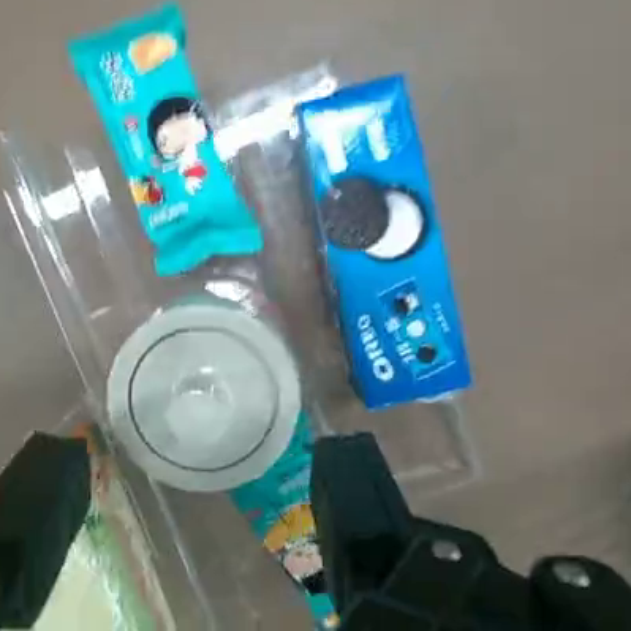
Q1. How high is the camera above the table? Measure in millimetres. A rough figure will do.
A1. It's 415mm up.

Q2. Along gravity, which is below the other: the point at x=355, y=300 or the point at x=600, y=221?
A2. It's the point at x=600, y=221.

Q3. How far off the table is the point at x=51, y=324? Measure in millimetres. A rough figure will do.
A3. Its height is 0mm.

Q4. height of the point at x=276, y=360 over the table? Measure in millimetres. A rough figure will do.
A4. It's 171mm up.

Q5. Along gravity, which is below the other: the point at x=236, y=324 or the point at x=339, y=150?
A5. The point at x=339, y=150 is lower.

